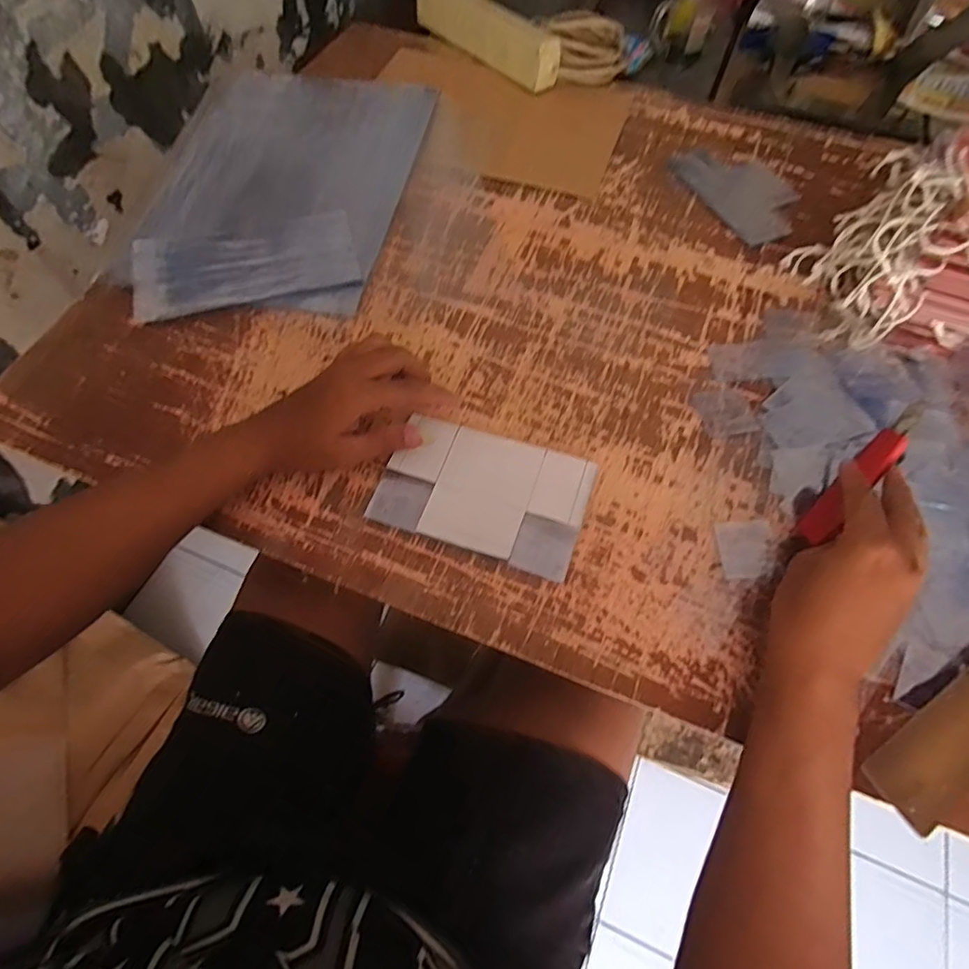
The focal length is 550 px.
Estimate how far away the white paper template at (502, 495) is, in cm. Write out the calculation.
Edge pixels: (387, 467), (582, 521)
Actual size parallel to the image plane ≈ 16.9 cm
Size in pixels = √((582 - 387)² + (521 - 467)²) = 202 px
Distance = focal length × actual size / size in pixels = 550 × 16.9 / 202 = 46.0 cm
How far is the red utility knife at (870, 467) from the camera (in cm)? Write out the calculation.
Edge pixels: (924, 405), (800, 543)
Actual size parallel to the image plane ≈ 14.8 cm
Size in pixels = √((924 - 800)² + (543 - 405)²) = 186 px
Distance = focal length × actual size / size in pixels = 550 × 14.8 / 186 = 43.8 cm
